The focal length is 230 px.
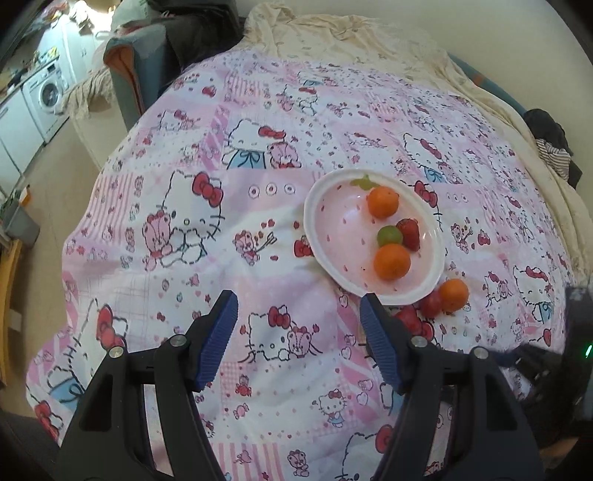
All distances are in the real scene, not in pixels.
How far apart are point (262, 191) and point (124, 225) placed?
182 millimetres

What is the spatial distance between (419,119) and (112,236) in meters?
0.663

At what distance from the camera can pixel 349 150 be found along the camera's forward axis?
347 mm

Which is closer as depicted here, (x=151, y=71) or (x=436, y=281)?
(x=436, y=281)

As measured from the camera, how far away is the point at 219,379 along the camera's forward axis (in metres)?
0.171

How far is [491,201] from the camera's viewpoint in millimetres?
336

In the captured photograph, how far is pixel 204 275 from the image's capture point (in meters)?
0.204

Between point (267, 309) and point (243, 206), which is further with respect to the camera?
point (243, 206)

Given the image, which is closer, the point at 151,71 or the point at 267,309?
the point at 267,309

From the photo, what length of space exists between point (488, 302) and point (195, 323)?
359mm

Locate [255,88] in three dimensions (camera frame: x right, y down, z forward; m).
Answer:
(-0.090, -0.315, 0.402)

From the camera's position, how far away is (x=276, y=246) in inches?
9.91

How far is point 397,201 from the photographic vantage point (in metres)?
0.287

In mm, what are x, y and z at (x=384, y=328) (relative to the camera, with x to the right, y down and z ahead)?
(36, 38, 85)

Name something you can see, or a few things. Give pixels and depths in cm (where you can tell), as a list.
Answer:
- pink cloth (259,147): 30.6 cm
- washing machine (46,96)
- strawberry (408,234): 27.1 cm
- green fruit (389,235): 26.4 cm
- grey chair (136,66)
- cream blanket (370,40)

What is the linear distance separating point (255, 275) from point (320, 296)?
0.068 m

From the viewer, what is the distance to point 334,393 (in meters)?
0.168

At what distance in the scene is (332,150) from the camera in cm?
34.3
